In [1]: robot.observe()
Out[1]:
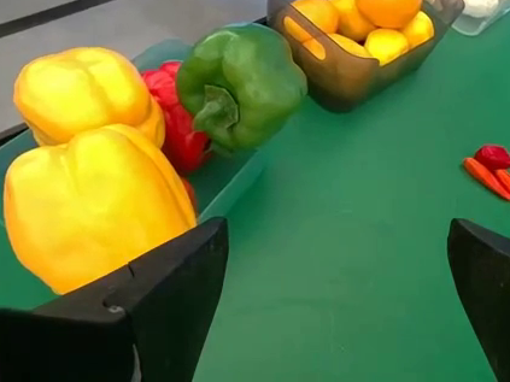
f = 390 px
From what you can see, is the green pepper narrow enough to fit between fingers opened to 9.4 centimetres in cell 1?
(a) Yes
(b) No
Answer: (a) Yes
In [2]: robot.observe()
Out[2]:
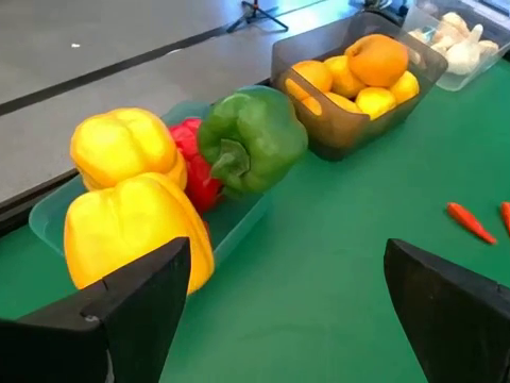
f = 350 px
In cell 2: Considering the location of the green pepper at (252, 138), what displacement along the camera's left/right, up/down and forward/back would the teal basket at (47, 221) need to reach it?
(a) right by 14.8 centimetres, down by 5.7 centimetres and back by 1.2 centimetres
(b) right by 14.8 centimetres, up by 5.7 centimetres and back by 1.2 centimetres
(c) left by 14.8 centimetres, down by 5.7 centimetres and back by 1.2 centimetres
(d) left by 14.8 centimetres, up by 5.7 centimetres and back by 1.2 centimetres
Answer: (b) right by 14.8 centimetres, up by 5.7 centimetres and back by 1.2 centimetres
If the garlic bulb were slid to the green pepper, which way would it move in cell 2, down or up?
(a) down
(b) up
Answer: (a) down
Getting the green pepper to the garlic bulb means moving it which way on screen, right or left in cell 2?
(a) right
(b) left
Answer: (a) right
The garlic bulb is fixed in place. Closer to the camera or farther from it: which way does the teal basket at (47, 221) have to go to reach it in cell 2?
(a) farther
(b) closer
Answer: (a) farther
